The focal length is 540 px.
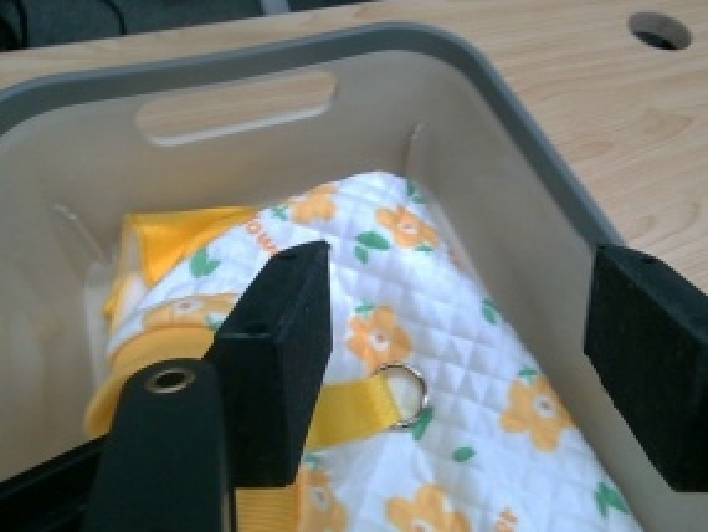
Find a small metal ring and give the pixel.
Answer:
(403,391)

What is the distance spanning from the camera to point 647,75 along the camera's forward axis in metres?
0.352

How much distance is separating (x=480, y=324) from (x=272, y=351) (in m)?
0.145

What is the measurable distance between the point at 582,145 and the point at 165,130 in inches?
9.16

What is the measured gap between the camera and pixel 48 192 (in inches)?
8.63

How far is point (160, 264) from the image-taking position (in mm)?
231

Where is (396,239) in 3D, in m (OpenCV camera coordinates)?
(0.017, -0.011, 0.217)

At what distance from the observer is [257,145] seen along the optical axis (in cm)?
24.6

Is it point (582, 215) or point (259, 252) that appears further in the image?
point (259, 252)

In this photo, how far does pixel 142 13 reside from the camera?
1.378 m

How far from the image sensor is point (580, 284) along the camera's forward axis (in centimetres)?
18.5

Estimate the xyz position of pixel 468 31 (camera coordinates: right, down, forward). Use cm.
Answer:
(8.1, -16.7, 37.3)

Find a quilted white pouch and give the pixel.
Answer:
(428,366)

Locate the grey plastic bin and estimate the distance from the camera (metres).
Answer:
(503,118), 0.207 metres

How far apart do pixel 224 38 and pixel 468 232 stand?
0.209 metres

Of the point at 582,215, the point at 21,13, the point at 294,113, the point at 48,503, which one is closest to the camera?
the point at 48,503

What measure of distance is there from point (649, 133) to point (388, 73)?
19.2 cm

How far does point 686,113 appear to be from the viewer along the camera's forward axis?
0.333 metres

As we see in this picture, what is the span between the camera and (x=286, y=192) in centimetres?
26.9

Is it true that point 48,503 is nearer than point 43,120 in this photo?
Yes
